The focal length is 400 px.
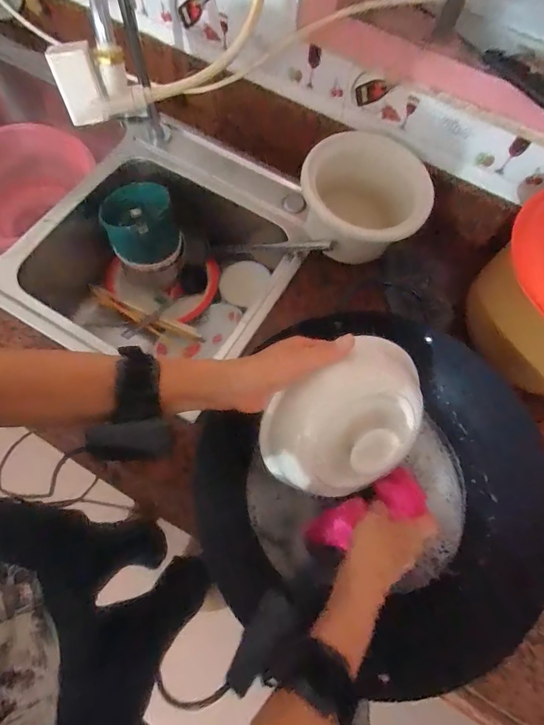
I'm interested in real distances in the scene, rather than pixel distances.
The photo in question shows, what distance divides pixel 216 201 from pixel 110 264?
253 mm

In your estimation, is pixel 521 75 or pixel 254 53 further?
pixel 254 53

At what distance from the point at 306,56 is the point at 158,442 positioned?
56.4cm

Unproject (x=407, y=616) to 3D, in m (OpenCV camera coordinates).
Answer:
(0.146, 0.275, 0.433)

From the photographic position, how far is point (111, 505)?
2.142 feet

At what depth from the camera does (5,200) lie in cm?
84.4

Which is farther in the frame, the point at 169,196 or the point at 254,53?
the point at 169,196

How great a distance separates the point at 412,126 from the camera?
56.5 cm

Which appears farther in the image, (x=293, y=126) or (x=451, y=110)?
(x=293, y=126)

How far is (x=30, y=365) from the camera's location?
1.071 feet

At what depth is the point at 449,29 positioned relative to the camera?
48.7 centimetres

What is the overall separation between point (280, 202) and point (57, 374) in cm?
47.6

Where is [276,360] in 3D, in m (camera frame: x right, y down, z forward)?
(0.004, -0.002, 0.378)

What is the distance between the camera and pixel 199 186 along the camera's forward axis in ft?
2.289

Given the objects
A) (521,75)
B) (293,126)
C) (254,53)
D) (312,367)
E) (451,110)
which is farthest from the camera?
(293,126)

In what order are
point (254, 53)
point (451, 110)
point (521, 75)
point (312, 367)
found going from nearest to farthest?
point (312, 367), point (521, 75), point (451, 110), point (254, 53)

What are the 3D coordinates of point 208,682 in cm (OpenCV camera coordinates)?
(-9.2, 46.8, 58.5)

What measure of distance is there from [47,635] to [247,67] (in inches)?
28.93

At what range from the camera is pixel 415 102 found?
0.538 m

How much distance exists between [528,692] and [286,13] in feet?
2.820

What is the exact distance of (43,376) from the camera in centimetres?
32.9

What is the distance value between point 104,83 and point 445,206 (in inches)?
19.36

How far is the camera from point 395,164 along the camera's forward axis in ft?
1.912
